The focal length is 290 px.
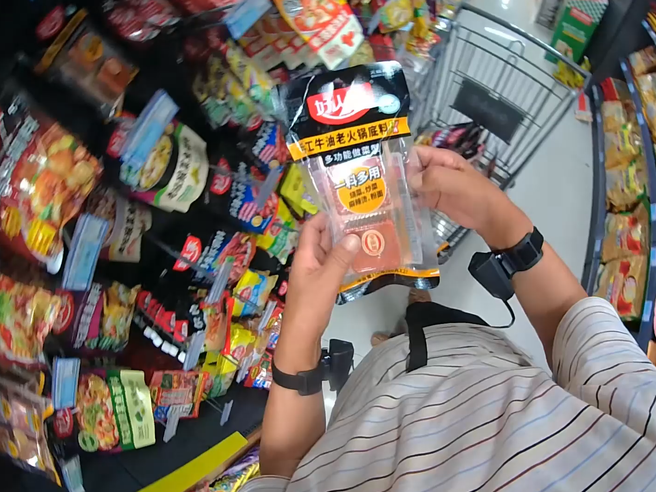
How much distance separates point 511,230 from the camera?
10.75 inches

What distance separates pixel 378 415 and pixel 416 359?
135 mm

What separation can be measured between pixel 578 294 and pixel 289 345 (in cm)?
36.0

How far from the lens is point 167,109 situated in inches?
10.21

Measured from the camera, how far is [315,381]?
12.68 inches

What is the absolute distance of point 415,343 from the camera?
1.276ft

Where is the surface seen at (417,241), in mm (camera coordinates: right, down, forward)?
(105, -5, 324)

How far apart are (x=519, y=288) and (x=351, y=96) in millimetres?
304

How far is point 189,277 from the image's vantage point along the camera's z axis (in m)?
0.656

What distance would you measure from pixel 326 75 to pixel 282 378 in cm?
34.3

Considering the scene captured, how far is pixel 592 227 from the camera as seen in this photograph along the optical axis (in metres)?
1.133

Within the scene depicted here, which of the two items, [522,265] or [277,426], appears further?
[277,426]

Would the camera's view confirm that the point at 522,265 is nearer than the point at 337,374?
Yes

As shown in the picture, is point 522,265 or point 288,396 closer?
point 522,265

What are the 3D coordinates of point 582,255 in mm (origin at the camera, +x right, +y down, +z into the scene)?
(1700, 64, 1348)

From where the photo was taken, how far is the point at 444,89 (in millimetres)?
941

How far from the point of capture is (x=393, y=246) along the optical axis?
30.7 centimetres

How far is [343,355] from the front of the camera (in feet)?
1.122

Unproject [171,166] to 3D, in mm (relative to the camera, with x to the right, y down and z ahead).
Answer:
(-302, -150, 473)

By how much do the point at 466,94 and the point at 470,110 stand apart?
0.068 meters

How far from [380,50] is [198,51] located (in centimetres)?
88.6
